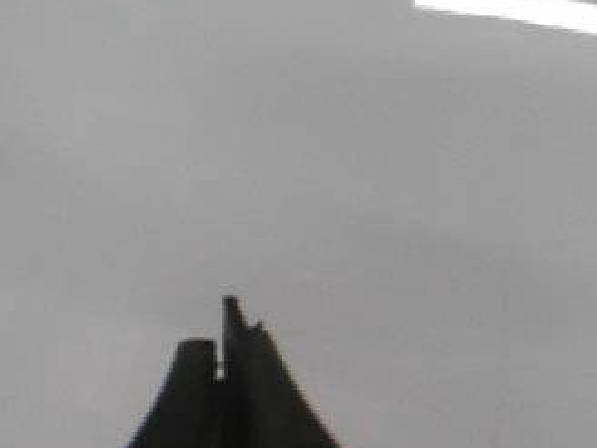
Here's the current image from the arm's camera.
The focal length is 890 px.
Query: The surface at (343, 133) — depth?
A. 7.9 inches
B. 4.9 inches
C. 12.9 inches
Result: C
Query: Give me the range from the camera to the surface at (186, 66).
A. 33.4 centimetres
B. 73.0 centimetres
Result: A
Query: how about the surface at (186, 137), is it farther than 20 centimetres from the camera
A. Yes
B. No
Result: A
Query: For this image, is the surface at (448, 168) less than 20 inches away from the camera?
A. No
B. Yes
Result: B
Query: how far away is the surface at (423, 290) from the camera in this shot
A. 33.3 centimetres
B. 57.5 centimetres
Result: A
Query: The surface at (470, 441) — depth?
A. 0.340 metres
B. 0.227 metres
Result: A
